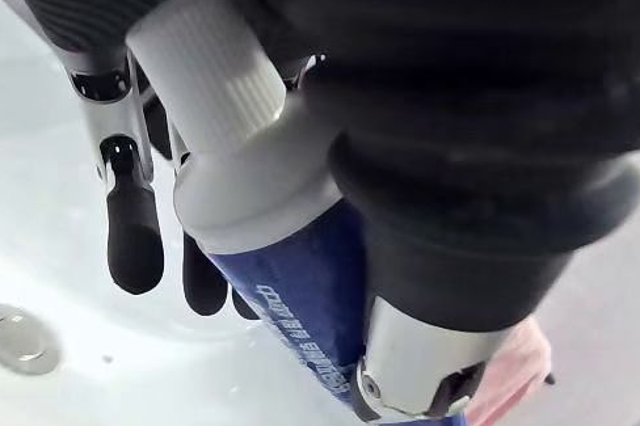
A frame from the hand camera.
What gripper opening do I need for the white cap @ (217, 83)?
0.019 m
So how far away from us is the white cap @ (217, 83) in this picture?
0.062 m
